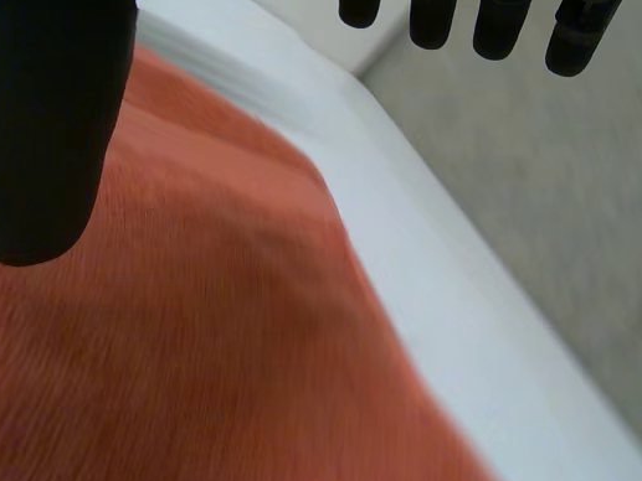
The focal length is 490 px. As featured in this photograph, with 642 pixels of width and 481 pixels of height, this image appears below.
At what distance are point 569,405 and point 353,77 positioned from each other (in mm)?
623

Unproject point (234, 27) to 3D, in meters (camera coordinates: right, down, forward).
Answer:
(-0.096, -0.236, 0.536)

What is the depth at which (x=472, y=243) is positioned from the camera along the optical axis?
2.093 ft

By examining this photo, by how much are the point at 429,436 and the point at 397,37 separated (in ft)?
2.42

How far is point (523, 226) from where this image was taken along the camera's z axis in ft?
2.12

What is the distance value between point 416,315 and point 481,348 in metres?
0.08

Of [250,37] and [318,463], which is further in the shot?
[250,37]

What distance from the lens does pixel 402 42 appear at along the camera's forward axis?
844 millimetres

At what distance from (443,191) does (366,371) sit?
52.3cm

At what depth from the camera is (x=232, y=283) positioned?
9.40 inches

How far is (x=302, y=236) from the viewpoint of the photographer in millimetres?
308

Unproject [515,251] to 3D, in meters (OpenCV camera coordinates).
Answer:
(0.262, 0.014, 0.649)

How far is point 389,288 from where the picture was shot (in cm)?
35.9

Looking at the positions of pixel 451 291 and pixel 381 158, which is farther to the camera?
pixel 381 158

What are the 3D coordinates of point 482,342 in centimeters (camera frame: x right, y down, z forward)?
(13.8, 8.8, 41.6)

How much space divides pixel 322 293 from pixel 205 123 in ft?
0.47

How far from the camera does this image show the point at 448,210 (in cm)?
67.7

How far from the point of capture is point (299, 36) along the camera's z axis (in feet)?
2.46

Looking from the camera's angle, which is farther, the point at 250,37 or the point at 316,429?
the point at 250,37

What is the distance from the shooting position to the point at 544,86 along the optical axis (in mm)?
665

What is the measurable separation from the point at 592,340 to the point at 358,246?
0.37 meters

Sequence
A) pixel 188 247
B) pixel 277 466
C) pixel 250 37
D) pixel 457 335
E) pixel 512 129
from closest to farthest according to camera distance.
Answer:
pixel 277 466 < pixel 188 247 < pixel 457 335 < pixel 250 37 < pixel 512 129

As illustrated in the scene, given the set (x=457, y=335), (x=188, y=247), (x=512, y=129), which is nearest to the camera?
(x=188, y=247)
